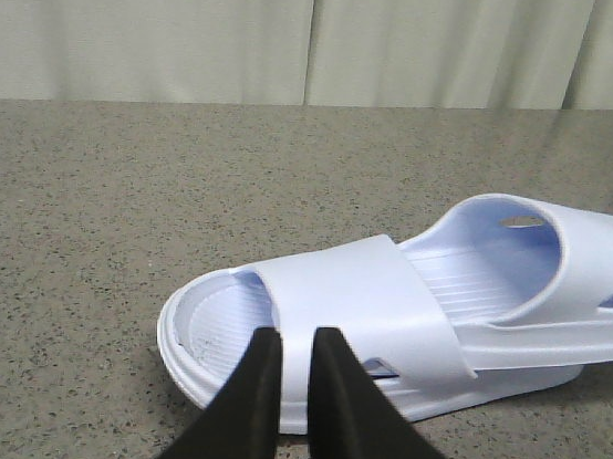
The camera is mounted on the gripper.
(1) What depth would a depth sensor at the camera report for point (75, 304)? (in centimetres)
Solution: 29.8cm
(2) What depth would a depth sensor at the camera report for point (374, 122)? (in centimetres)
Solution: 60.9cm
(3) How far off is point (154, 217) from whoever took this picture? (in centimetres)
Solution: 38.1cm
